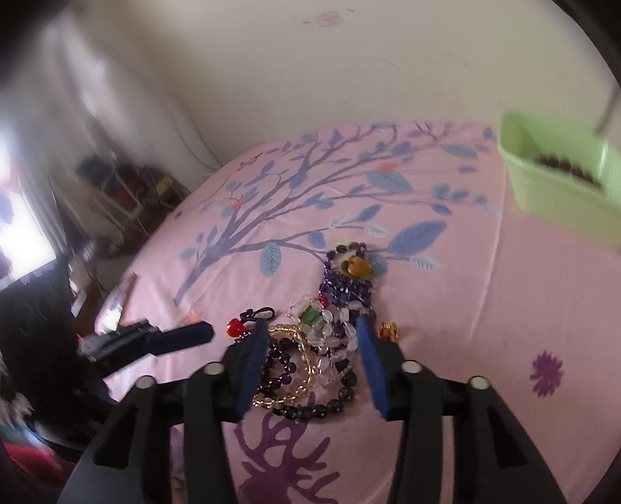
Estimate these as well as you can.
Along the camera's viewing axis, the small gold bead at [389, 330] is 13.4 cm out.
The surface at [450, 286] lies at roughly 13.8 cm from the camera.
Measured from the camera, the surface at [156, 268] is 35.5 cm away.
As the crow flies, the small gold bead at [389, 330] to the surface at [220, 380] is 10.0 cm.
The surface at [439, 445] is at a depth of 4.1 cm.
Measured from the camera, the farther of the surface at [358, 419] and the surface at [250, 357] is the surface at [358, 419].
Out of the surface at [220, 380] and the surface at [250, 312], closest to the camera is the surface at [220, 380].
